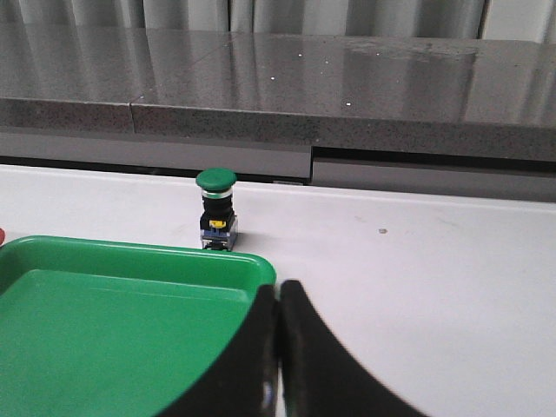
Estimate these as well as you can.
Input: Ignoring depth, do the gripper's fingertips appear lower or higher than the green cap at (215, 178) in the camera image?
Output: Lower.
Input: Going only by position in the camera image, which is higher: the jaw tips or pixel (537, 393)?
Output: The jaw tips.
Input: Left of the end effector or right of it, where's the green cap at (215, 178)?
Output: Left.
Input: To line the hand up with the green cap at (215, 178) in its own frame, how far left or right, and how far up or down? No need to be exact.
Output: 0.06 m left / 0.05 m down.
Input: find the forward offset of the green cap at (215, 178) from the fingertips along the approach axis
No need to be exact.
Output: 0.28 m.
